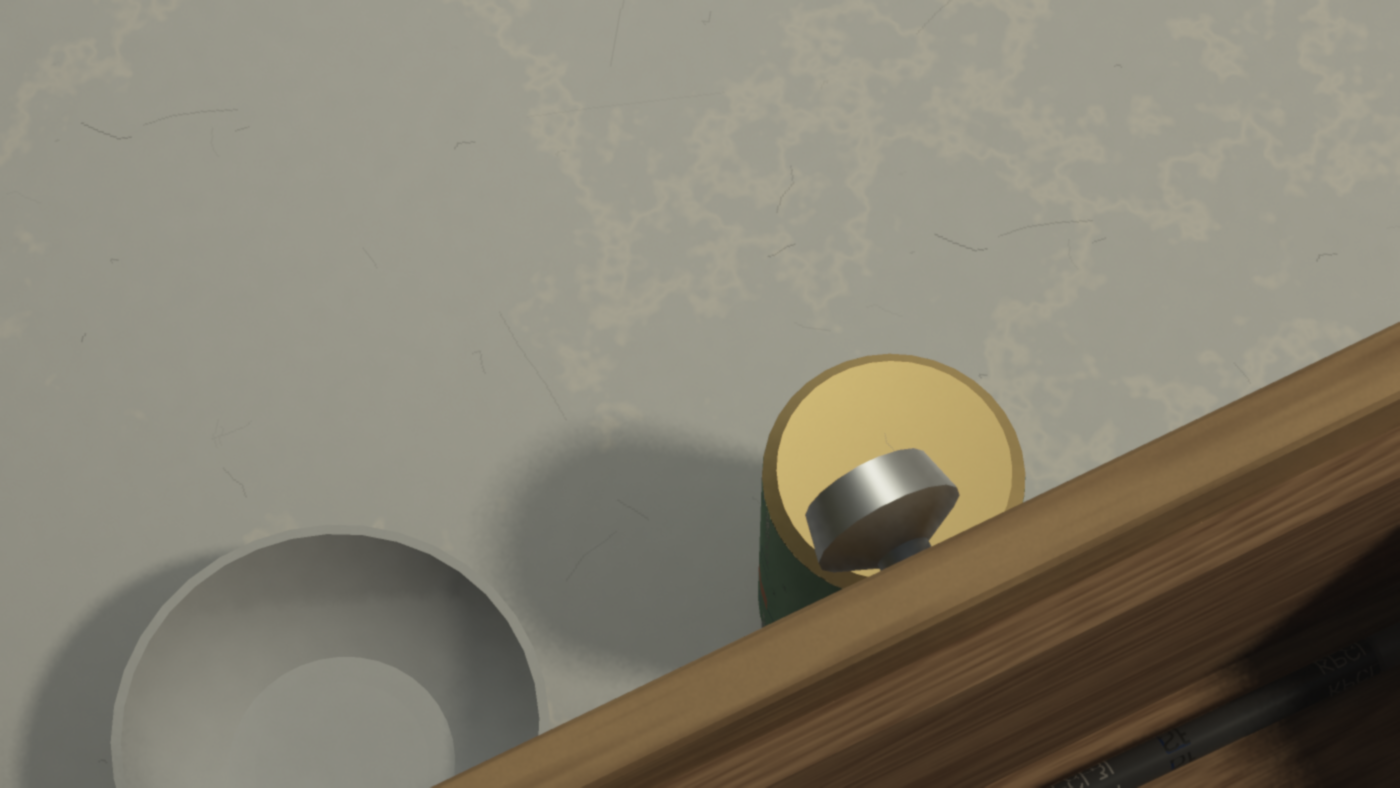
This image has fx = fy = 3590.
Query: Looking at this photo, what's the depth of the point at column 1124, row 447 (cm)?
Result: The range from the camera to the point at column 1124, row 447 is 112 cm.
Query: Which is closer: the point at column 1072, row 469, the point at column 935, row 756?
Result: The nearer to the camera, of the point at column 1072, row 469 and the point at column 935, row 756, is the point at column 935, row 756.
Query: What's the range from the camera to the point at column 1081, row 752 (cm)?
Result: The point at column 1081, row 752 sits 66 cm from the camera.
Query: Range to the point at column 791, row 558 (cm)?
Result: Seen from the camera, the point at column 791, row 558 lies at a depth of 100 cm.
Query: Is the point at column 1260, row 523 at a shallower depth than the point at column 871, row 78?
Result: Yes
